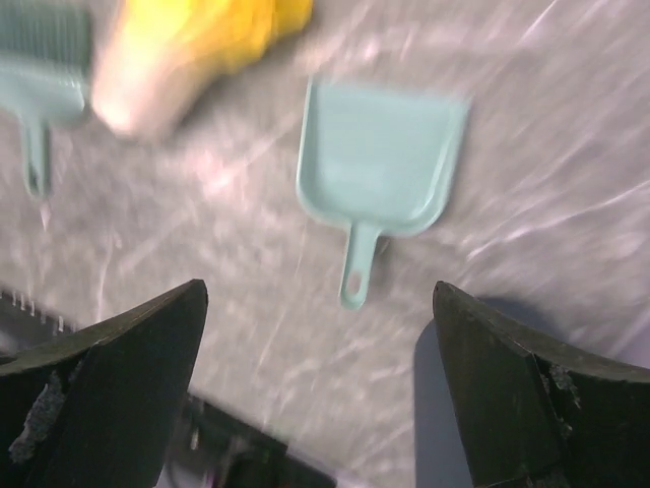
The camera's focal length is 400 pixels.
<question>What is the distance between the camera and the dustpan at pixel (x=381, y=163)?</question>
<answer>about 38.4 cm</answer>
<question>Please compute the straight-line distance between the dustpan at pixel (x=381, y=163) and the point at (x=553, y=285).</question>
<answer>about 21.3 cm</answer>
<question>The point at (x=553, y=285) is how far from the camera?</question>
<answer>about 40.0 cm</answer>
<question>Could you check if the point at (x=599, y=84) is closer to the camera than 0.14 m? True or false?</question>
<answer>false</answer>
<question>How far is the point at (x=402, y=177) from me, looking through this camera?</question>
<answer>about 38.5 cm</answer>
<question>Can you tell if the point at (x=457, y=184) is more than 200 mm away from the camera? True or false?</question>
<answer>true</answer>
